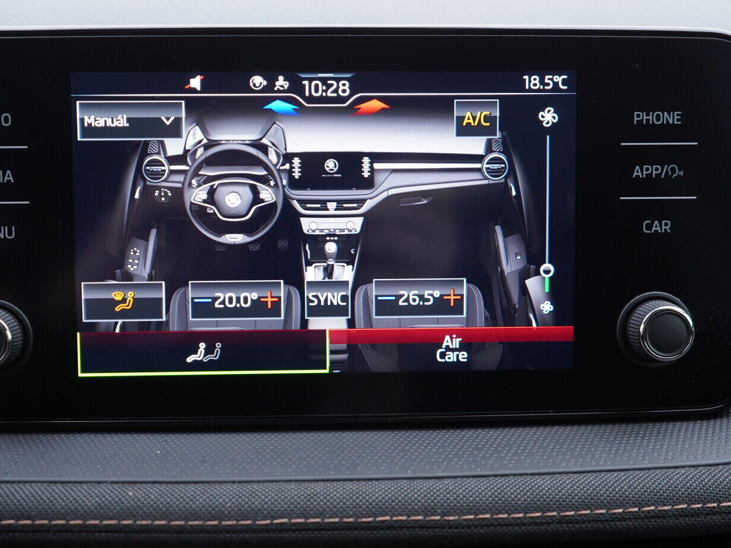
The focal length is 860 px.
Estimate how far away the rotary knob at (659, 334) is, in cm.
30.0
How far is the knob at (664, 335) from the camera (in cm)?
30.0
